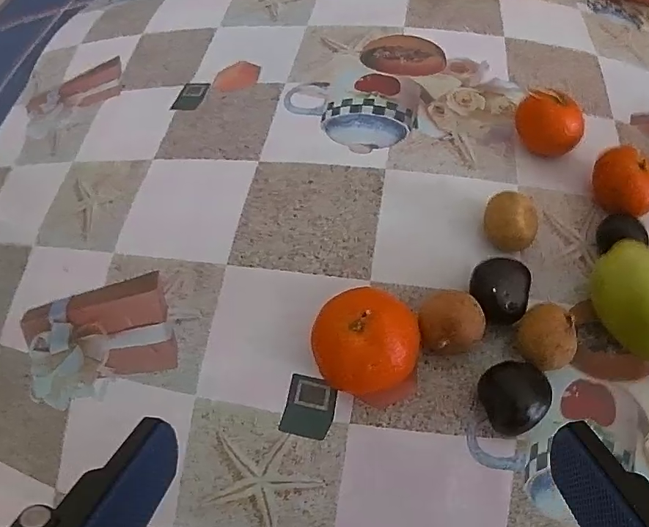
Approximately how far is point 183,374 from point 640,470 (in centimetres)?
20.1

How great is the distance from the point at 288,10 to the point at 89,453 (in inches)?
11.97

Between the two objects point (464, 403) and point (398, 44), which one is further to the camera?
point (398, 44)

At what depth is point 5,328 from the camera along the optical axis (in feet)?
0.681

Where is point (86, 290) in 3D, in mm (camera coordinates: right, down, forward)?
(-124, 12, 210)

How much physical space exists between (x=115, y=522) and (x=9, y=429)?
6.61 inches

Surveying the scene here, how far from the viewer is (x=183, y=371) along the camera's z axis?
0.607ft

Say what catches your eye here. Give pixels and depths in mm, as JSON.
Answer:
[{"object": "green mango", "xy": [639, 298], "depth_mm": 142}]

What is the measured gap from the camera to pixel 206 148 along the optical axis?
0.241 m

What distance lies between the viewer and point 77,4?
0.372 m

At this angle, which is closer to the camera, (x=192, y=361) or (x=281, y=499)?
(x=281, y=499)

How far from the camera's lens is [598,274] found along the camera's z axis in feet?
0.514

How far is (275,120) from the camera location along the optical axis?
0.243m

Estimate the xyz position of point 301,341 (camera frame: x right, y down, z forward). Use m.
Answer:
(-0.010, 0.032, 0.185)

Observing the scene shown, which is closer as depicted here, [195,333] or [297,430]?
[297,430]

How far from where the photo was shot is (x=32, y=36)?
363 mm

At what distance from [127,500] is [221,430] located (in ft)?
0.310

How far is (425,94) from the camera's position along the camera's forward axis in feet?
0.786
